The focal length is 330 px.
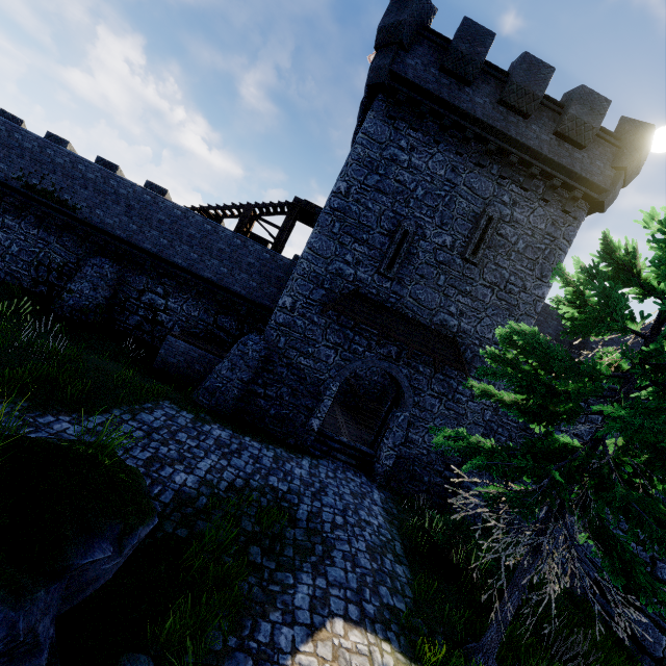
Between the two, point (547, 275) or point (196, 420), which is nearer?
point (196, 420)

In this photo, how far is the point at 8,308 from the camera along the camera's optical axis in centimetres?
1271

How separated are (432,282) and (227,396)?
9.06m

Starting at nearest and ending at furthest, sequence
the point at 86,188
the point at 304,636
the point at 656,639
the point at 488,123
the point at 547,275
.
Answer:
the point at 304,636
the point at 656,639
the point at 488,123
the point at 547,275
the point at 86,188

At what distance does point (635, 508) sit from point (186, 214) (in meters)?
17.4

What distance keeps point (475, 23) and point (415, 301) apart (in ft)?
33.5

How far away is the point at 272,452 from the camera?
10773mm

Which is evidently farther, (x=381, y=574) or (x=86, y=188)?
(x=86, y=188)

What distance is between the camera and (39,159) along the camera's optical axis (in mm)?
15008

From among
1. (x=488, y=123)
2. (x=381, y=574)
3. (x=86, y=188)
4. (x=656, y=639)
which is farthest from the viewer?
(x=86, y=188)

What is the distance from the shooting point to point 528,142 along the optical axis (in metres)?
12.9

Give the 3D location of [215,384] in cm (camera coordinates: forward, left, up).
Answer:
(1223, 430, -189)

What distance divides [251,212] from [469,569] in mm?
16693

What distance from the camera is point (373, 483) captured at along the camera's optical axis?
41.8 ft

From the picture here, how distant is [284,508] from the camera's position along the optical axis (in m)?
8.48

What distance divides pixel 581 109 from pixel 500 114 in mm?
2898

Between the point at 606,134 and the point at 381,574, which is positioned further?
the point at 606,134

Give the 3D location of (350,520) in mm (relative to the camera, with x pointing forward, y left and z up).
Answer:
(8914, -460, -5028)

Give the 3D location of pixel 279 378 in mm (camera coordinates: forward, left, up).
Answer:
(12898, 2076, -1753)

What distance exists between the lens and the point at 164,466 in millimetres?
7543

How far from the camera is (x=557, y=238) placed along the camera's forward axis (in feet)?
44.8

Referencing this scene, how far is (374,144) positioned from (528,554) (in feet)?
44.1

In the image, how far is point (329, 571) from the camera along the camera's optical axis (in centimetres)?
674
